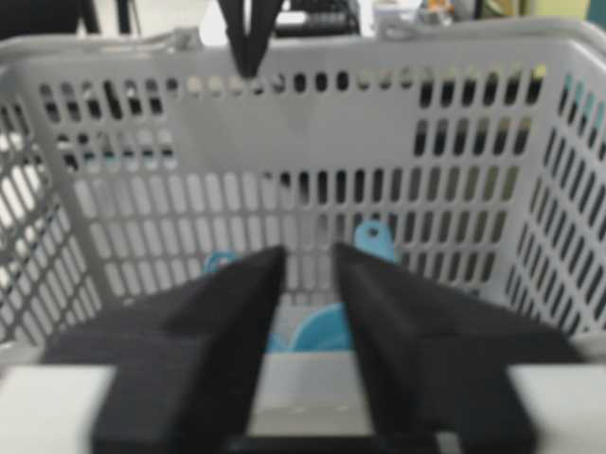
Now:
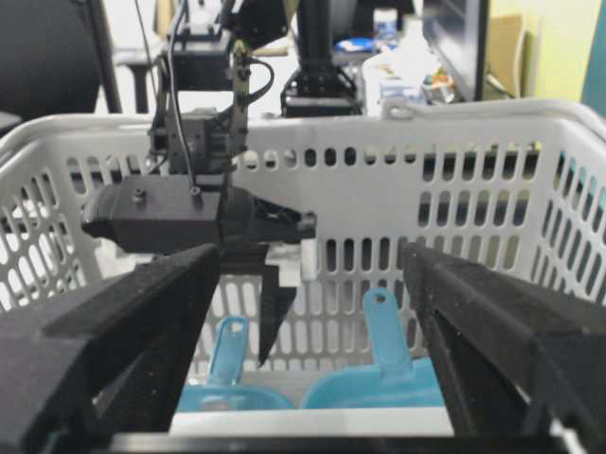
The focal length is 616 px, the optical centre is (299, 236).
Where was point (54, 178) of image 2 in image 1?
[27, 107]
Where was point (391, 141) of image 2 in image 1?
[386, 65]
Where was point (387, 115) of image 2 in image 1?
[383, 36]
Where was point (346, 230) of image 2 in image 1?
[338, 161]
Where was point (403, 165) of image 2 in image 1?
[399, 90]
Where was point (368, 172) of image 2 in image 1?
[362, 99]
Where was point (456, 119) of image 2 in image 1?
[456, 40]
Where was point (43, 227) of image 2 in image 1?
[16, 160]
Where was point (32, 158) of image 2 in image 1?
[2, 86]
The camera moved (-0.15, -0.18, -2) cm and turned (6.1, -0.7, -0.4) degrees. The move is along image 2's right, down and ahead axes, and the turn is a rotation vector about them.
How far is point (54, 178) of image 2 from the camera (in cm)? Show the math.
In image 1: (27, 107)
Lens distortion: small
Without the rotation = (27, 107) rotated by (-6.1, 0.7, 0.4) degrees = (41, 173)
Disparity in x = 41 − 54 = -13 px
Pixels from centre = 41 − 299 = -258 px
Depth = (focal length × move right − pixels from centre × move ahead) ÷ disparity = (616 × (-0.15) − (-258) × (-2)) ÷ (-13) = (-92.4 − 516) ÷ (-13) = -608.4 ÷ (-13) = 46.8 cm
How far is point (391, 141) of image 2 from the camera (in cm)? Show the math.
In image 1: (386, 65)
Lens distortion: small
Without the rotation = (386, 65) rotated by (-6.1, 0.7, 0.4) degrees = (393, 134)
Disparity in y = 134 − 141 = -7 px, too small to triangulate
Depth ≈ 44.4 cm
